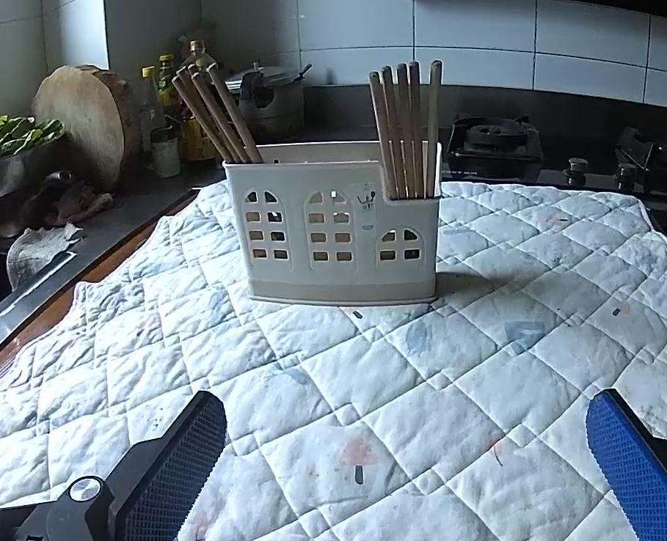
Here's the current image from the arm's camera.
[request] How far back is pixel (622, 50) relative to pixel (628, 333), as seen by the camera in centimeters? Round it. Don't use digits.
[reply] fifty-eight centimetres
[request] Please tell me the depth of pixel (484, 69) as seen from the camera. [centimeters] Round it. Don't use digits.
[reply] one hundred eight centimetres
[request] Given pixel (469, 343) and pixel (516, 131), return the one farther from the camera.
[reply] pixel (516, 131)
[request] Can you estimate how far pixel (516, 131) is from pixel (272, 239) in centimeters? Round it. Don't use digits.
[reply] seventy-two centimetres
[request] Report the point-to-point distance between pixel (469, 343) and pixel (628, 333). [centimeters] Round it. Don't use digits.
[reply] fifteen centimetres
